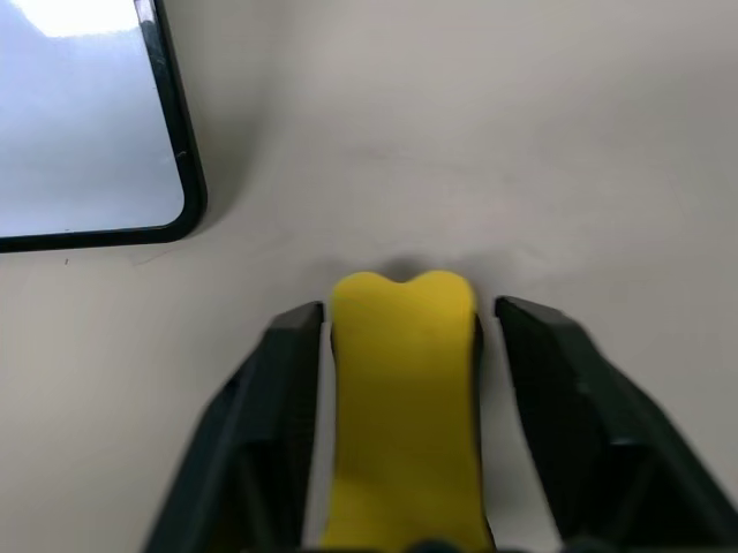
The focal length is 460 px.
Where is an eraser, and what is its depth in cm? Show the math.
Location: (403, 393)
Edge pixels: (337, 411), (479, 411)
Size in the image = 479 - 337 = 142 px
True size ≈ 2.9 cm
Depth = focal length × true size / size in the image = 460 × 2.9 / 142 = 9.4 cm
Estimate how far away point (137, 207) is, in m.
0.107
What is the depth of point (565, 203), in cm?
11.4
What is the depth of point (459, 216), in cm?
11.5
